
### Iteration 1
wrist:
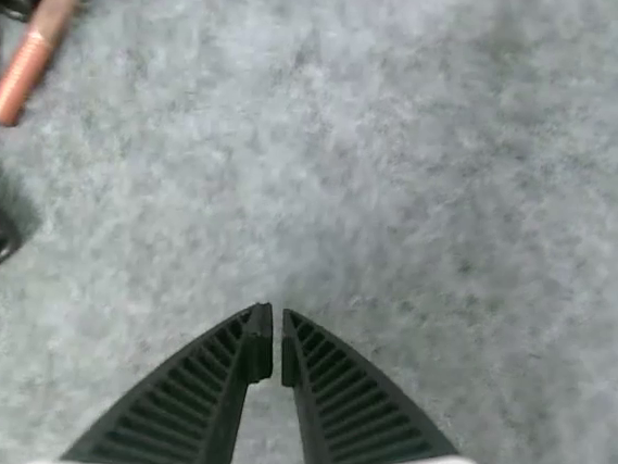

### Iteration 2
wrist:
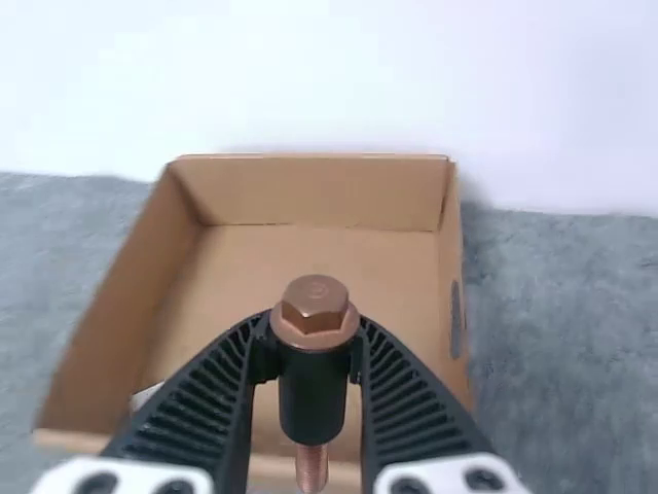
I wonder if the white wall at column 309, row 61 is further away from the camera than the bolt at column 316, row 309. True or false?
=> True.
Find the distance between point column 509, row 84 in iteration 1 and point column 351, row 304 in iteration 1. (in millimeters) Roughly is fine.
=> The straight-line distance between point column 509, row 84 in iteration 1 and point column 351, row 304 in iteration 1 is 84mm.
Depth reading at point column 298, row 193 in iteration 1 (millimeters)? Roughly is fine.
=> Point column 298, row 193 in iteration 1 is at a depth of 150mm.
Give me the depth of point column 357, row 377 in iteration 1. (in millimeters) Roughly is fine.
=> From the look of it, point column 357, row 377 in iteration 1 is 104mm from the camera.
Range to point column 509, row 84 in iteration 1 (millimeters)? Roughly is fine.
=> The camera is separated from point column 509, row 84 in iteration 1 by 153mm.
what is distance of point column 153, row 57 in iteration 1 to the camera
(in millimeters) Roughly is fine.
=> Along the camera's viewing axis, point column 153, row 57 in iteration 1 is 159mm out.
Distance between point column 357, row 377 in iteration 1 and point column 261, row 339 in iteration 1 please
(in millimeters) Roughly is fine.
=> From point column 357, row 377 in iteration 1 to point column 261, row 339 in iteration 1 it is 25mm.
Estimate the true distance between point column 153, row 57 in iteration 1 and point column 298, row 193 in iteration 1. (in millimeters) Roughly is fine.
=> The real-world distance between point column 153, row 57 in iteration 1 and point column 298, row 193 in iteration 1 is approximately 65mm.
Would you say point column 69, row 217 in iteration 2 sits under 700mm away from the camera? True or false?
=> True.
